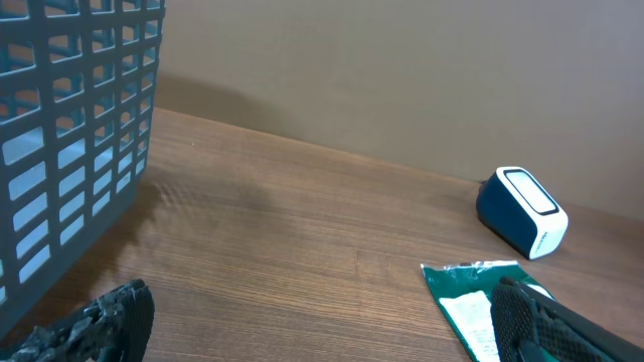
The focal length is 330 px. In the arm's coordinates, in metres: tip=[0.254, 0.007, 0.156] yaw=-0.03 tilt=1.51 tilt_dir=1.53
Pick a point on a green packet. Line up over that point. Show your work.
Green packet: pixel (461, 283)
Going straight down, the gripper lands: below the picture
Error right in the picture: about 0.202 m
Error up in the picture: about 0.199 m
Picture right, in the arm's axes = (cos(yaw), sin(yaw)) = (cos(-0.03), sin(-0.03)) = (1.000, -0.030)
Picture up, in the arm's axes = (-sin(yaw), cos(yaw)) = (0.030, 1.000)
Move = error right * picture right + error up * picture up = 0.202 * (1.000, -0.030) + 0.199 * (0.030, 1.000) = (0.208, 0.193) m
New position = tip + move = (0.254, 0.007) + (0.208, 0.193) = (0.462, 0.200) m
Distance to move = sqrt(0.208^2 + 0.193^2) = 0.284 m
Already lined up (within 0.02 m)? 0.284 >= 0.02, so no
